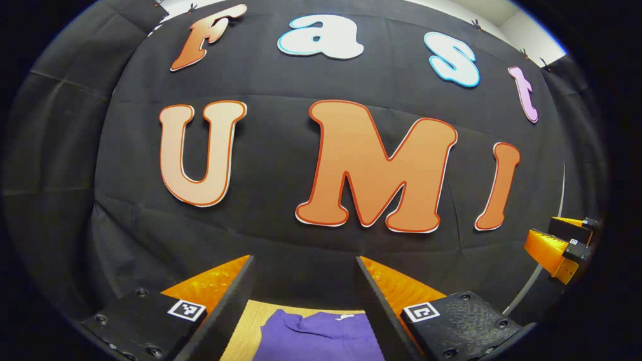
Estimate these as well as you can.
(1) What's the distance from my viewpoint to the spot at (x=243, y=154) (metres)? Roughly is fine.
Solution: 0.46 m.
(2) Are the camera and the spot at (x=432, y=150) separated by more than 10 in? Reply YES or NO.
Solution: YES.
